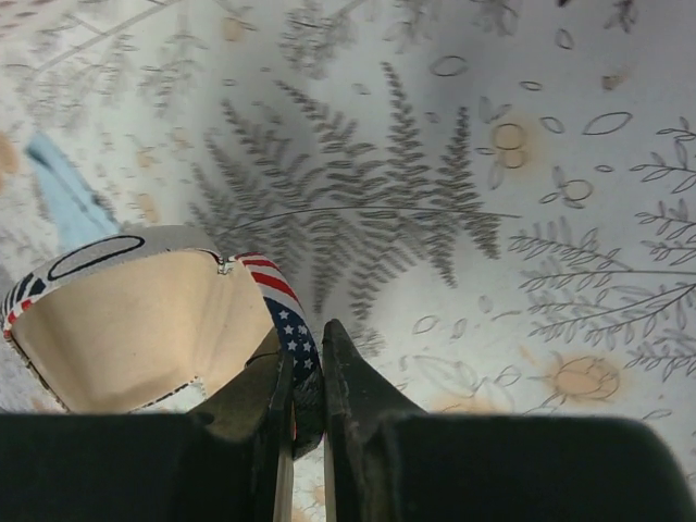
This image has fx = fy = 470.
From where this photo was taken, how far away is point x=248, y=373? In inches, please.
About 3.7 in.
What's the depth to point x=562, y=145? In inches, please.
It's about 5.3 in away.
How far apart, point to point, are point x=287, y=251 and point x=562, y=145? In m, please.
It comes to 0.113 m.
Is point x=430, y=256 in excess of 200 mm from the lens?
No.
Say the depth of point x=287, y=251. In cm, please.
It's about 20.3 cm away.
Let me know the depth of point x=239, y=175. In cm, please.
It's about 19.8 cm away.
